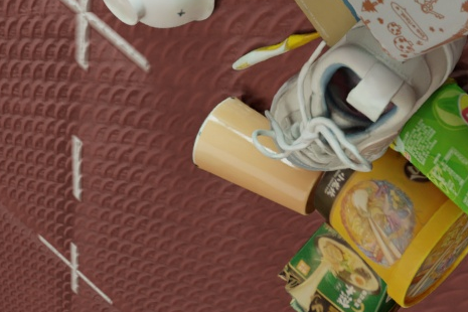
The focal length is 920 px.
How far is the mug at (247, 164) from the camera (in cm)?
89.2
